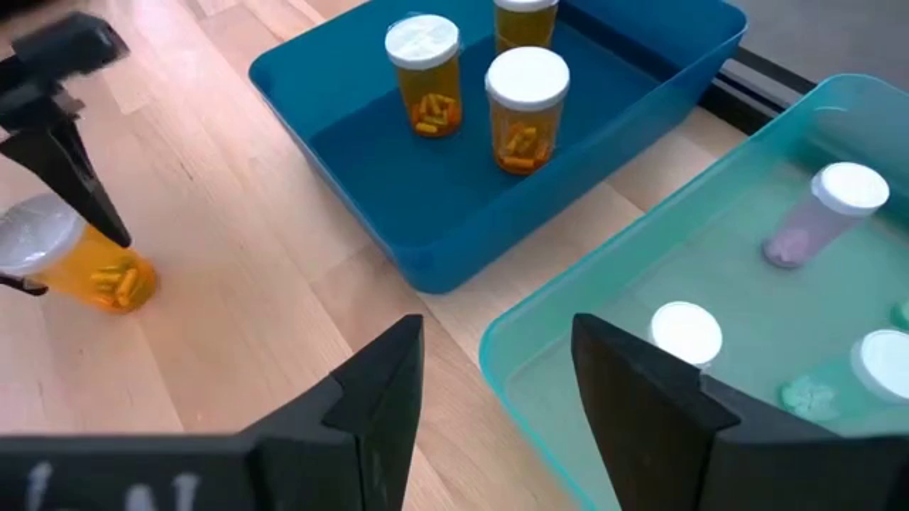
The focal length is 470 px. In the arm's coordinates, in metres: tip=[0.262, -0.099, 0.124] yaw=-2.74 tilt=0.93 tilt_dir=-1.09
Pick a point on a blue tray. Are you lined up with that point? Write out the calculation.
Blue tray: at (441, 206)
Going straight down, the gripper lands at: (503, 445)
Gap right in the image ≈ -0.033 m
Gap up in the image ≈ 0.145 m
Image right, in the arm's axes = (cos(yaw), sin(yaw)) = (cos(-2.74), sin(-2.74)) = (-0.920, -0.391)
Image up, in the arm's axes = (-sin(yaw), cos(yaw)) = (0.391, -0.920)
Move = gap right * image right + gap up * image up = -0.033 * (-0.920, -0.391) + 0.145 * (0.391, -0.920) = (0.087, -0.120) m
Target = tip + move = (0.262, -0.099) + (0.087, -0.120) = (0.349, -0.219) m
Distance to move = sqrt(0.087^2 + (-0.120)^2) = 0.148 m
Lined up (within 0.02 m)? 0.148 >= 0.02, so no
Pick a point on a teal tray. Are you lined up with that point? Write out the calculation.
Teal tray: at (793, 314)
Going straight down, the gripper lands at: (503, 445)
Gap right in the image ≈ 0.157 m
Gap up in the image ≈ 0.064 m
Image right, in the arm's axes = (cos(yaw), sin(yaw)) = (cos(-2.74), sin(-2.74)) = (-0.920, -0.391)
Image up, in the arm's axes = (-sin(yaw), cos(yaw)) = (0.391, -0.920)
Move = gap right * image right + gap up * image up = 0.157 * (-0.920, -0.391) + 0.064 * (0.391, -0.920) = (-0.119, -0.120) m
Target = tip + move = (0.262, -0.099) + (-0.119, -0.120) = (0.143, -0.219) m
Distance to move = sqrt((-0.119)^2 + (-0.120)^2) = 0.169 m
Lined up (within 0.02 m)? 0.169 >= 0.02, so no
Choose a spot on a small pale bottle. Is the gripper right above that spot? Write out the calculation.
Small pale bottle: at (854, 385)
Going straight down, the gripper lands at: (503, 445)
Gap right in the image ≈ 0.141 m
Gap up in the image ≈ 0.013 m
Image right, in the arm's axes = (cos(yaw), sin(yaw)) = (cos(-2.74), sin(-2.74)) = (-0.920, -0.391)
Image up, in the arm's axes = (-sin(yaw), cos(yaw)) = (0.391, -0.920)
Move = gap right * image right + gap up * image up = 0.141 * (-0.920, -0.391) + 0.013 * (0.391, -0.920) = (-0.125, -0.067) m
Target = tip + move = (0.262, -0.099) + (-0.125, -0.067) = (0.137, -0.166) m
Distance to move = sqrt((-0.125)^2 + (-0.067)^2) = 0.142 m
Lined up (within 0.02 m)? 0.142 >= 0.02, so no
